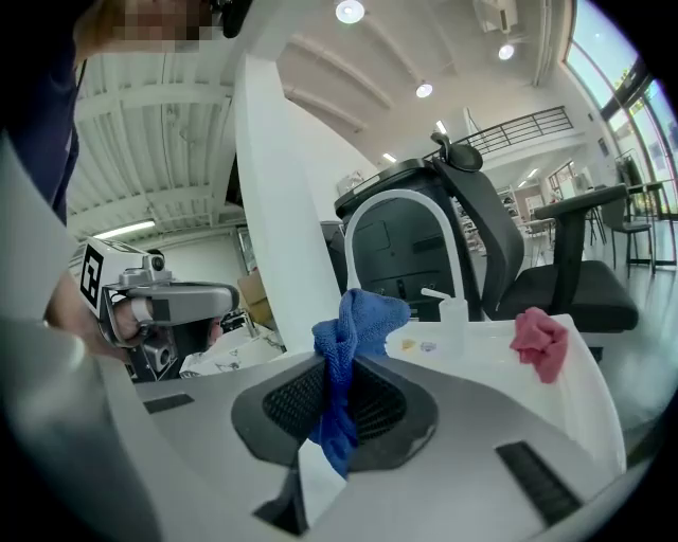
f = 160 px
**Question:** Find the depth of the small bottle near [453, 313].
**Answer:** around 10.5 in

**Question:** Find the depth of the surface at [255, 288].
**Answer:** around 55.3 in

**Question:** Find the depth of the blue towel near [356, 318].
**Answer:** around 4.5 in

